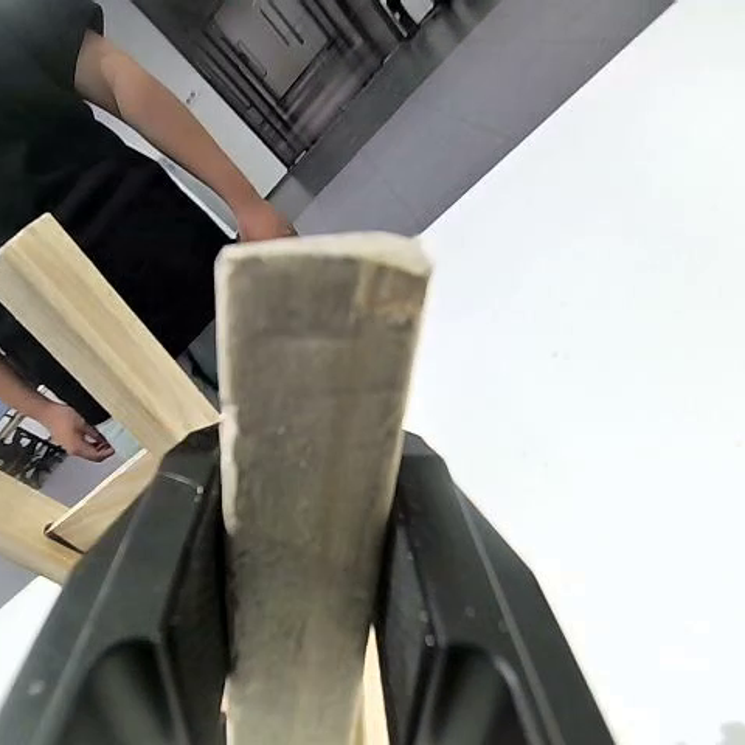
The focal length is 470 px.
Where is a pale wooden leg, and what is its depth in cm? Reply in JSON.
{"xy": [320, 314], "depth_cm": 5.7}
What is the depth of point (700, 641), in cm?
14.6
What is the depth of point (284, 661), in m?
0.077
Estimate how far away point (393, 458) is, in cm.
6.4
